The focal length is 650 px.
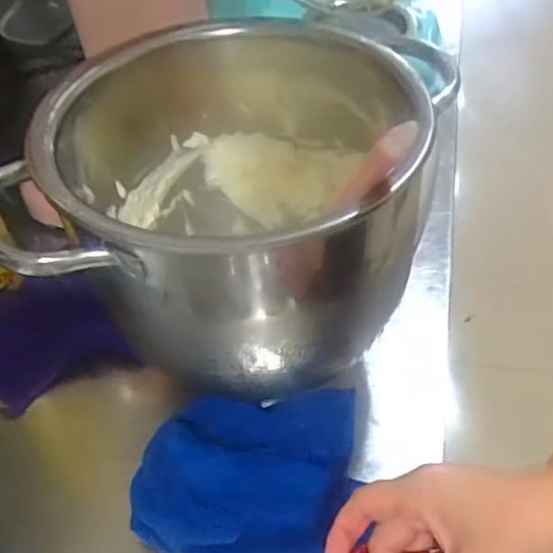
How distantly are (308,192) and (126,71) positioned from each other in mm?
166

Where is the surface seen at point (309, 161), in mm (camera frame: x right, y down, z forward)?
(28, -92, 538)

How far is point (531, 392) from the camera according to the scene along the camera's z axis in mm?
1518

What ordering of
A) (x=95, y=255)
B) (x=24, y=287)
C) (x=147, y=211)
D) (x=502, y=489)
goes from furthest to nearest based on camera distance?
(x=24, y=287), (x=147, y=211), (x=95, y=255), (x=502, y=489)

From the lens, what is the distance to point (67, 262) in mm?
340

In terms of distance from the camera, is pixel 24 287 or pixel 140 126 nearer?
pixel 140 126

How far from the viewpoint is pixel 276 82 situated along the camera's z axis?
1.647 feet

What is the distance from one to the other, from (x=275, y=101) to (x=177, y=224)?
125 mm

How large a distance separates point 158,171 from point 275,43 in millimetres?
129

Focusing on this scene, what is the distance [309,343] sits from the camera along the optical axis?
0.381m

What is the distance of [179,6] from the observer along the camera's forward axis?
0.620m

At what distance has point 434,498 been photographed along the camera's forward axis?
12.09 inches

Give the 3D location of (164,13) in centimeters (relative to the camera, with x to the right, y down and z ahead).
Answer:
(-10.0, -23.9, 63.3)

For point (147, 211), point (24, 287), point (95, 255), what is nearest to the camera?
point (95, 255)

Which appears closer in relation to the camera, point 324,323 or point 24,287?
point 324,323

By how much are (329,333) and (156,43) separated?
238mm

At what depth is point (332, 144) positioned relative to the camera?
1.687 ft

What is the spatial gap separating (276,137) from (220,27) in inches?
3.61

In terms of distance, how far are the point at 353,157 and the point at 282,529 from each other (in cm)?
27.6

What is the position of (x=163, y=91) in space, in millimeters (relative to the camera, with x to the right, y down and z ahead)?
(-79, -132, 493)

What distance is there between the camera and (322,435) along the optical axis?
0.477 metres

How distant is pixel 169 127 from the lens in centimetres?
51.0

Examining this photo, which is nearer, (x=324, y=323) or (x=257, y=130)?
(x=324, y=323)
